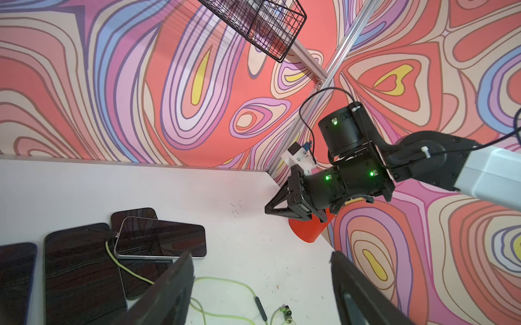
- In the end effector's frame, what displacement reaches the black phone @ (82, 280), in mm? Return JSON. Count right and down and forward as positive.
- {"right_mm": -236, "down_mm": 152, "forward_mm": 83}
